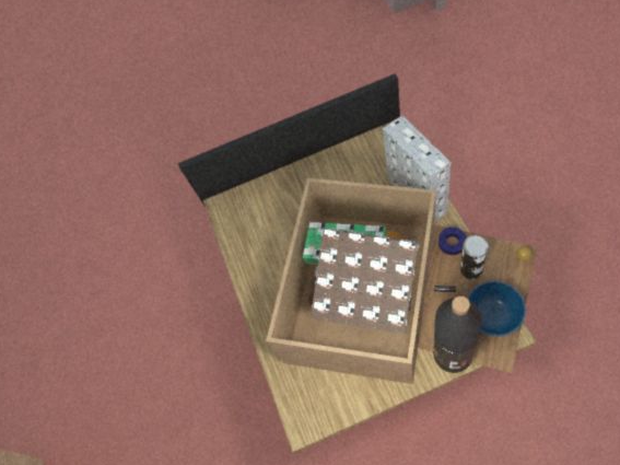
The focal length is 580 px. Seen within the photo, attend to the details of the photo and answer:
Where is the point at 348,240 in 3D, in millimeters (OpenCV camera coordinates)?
(78, 16, 1180)

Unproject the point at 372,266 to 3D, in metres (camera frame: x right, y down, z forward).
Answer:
(0.126, 0.068, 1.173)

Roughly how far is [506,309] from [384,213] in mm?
365

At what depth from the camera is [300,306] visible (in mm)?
1407

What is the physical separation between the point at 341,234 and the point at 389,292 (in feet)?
0.498

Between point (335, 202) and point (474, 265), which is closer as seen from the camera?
point (474, 265)

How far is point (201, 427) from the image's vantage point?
1923mm

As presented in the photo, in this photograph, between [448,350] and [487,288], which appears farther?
[487,288]

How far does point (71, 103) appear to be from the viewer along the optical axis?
272.4 centimetres

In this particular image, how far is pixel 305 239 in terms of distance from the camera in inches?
54.65

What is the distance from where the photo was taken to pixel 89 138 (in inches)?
102.59

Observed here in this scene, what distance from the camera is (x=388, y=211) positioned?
4.645 ft

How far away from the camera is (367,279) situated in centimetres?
117.6

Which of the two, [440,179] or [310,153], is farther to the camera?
[310,153]

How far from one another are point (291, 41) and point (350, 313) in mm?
1821

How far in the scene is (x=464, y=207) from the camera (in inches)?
83.97

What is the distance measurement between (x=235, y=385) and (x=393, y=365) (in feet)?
3.058
